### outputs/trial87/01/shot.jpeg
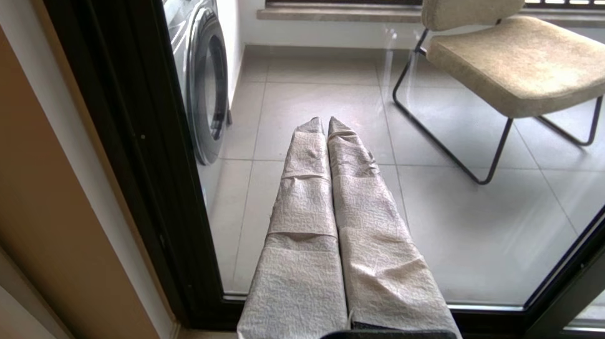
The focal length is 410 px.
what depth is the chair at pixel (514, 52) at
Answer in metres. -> 1.42m
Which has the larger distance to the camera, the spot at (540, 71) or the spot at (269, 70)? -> The spot at (269, 70)
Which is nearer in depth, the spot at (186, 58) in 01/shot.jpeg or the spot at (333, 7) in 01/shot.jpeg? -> The spot at (186, 58) in 01/shot.jpeg
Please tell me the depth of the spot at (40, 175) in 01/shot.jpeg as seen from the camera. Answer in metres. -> 0.55m
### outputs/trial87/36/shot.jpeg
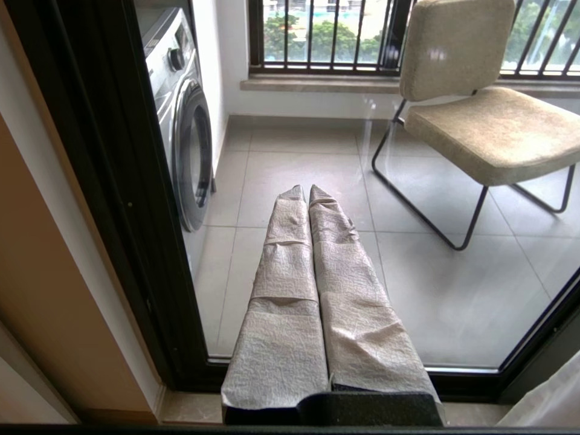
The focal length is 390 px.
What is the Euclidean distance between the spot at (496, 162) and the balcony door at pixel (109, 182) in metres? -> 1.12m
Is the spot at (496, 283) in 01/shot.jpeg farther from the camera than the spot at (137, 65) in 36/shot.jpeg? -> Yes
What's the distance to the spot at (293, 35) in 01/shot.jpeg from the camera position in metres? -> 1.88m
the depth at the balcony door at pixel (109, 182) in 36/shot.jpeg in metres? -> 0.62m
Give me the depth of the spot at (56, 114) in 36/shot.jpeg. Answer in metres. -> 0.50m
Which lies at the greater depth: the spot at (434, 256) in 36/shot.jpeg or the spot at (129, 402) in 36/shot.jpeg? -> The spot at (434, 256) in 36/shot.jpeg
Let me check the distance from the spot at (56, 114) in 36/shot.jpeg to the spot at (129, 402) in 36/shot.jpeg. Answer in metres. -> 0.69m
